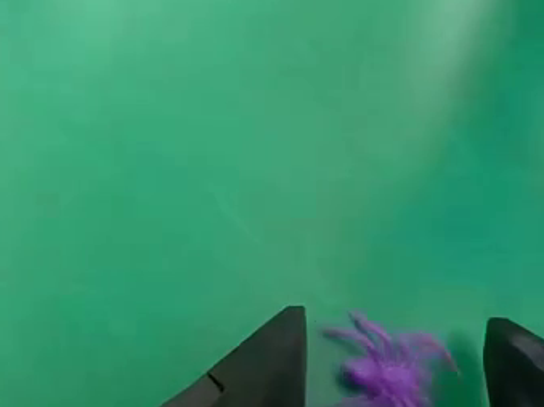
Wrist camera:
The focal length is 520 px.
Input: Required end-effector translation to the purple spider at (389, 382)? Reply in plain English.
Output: Looks like 0.0 centimetres left, 1.3 centimetres down and 0.4 centimetres forward.
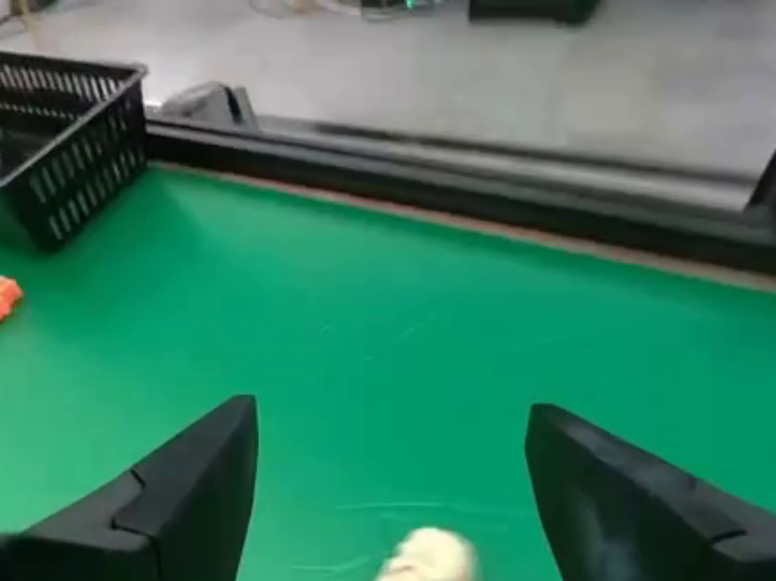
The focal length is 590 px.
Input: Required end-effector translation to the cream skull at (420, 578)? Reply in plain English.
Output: Looks like 1.3 centimetres right, 6.6 centimetres down and 3.2 centimetres forward.
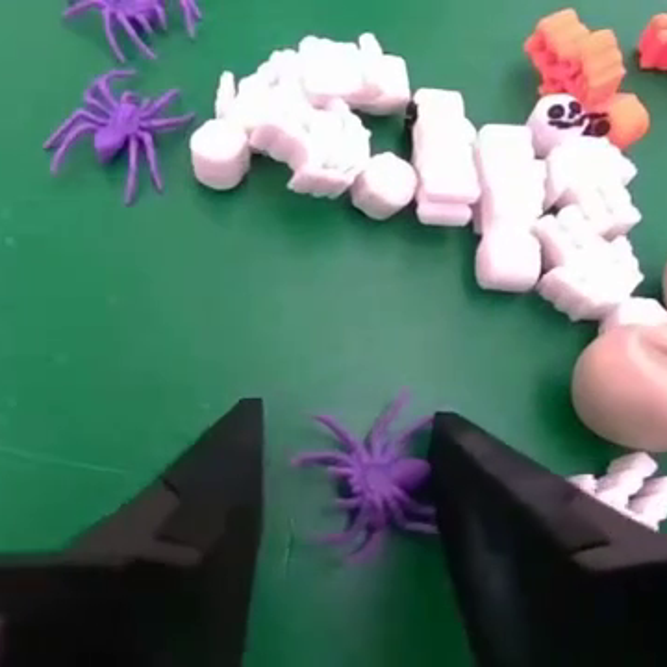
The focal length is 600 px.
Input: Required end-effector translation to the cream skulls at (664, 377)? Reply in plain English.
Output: Looks like 5.4 centimetres right, 1.4 centimetres up and 0.3 centimetres back.
